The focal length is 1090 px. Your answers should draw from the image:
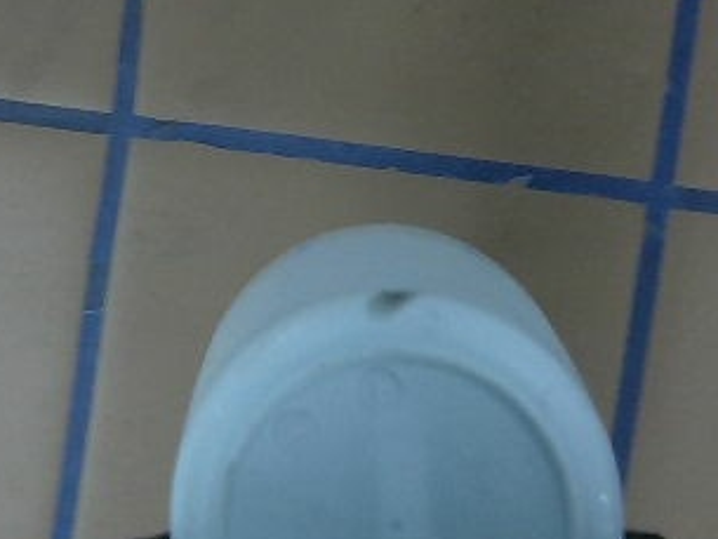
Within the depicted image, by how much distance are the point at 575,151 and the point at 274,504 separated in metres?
0.358

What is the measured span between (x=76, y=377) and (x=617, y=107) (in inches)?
10.52

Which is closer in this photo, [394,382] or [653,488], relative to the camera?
[394,382]

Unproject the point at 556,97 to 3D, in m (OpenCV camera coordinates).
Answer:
(0.085, -0.074, 0.472)

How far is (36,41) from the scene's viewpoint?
1.571 feet

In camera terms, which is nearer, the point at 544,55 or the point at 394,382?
the point at 394,382

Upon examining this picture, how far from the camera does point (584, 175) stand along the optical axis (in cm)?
47.5

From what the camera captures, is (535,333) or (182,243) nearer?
(535,333)

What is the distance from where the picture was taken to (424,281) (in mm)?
144

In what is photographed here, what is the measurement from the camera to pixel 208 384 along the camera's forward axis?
0.144m

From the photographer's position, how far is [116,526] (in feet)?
1.638

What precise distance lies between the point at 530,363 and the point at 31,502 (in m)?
0.410

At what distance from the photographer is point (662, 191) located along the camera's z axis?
0.474m

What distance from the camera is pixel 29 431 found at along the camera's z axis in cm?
49.7

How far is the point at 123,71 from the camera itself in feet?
1.570

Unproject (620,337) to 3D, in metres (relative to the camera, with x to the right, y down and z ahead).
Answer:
(0.113, 0.029, 0.482)

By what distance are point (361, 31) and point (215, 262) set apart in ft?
0.395

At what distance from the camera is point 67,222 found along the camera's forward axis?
48.6cm

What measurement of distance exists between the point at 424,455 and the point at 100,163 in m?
0.371

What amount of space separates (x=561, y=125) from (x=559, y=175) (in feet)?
0.070

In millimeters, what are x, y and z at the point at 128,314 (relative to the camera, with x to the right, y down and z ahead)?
(-103, 20, 489)
